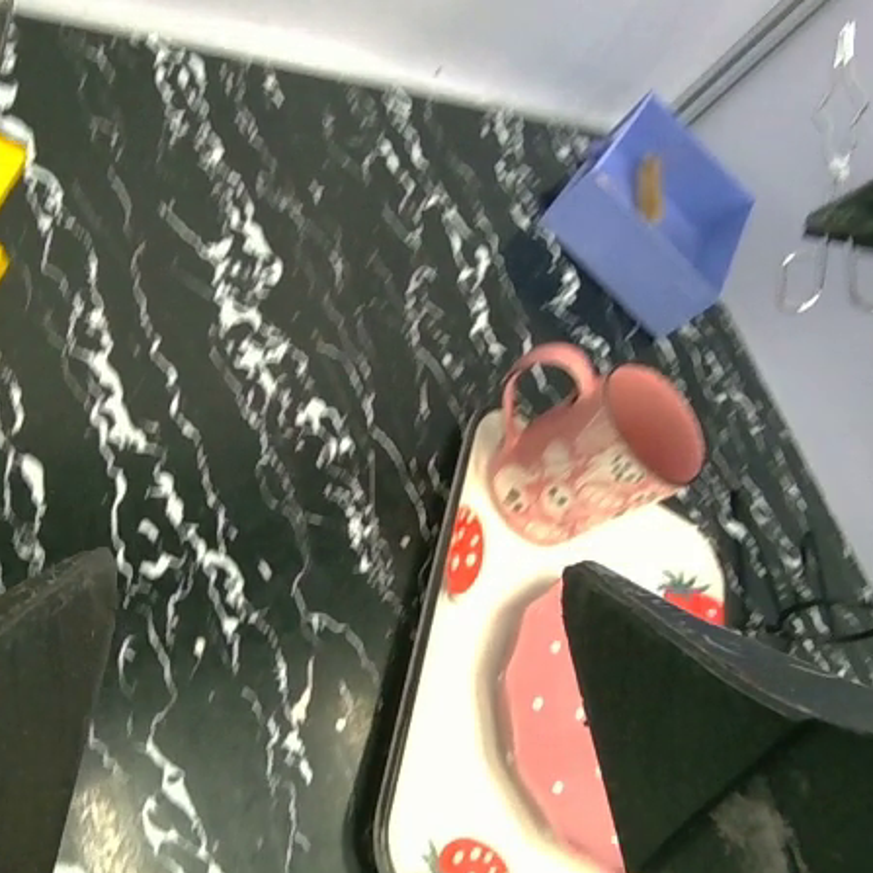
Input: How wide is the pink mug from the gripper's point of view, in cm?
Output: 13.2
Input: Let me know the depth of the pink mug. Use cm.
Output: 44.4
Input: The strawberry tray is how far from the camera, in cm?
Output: 43.4
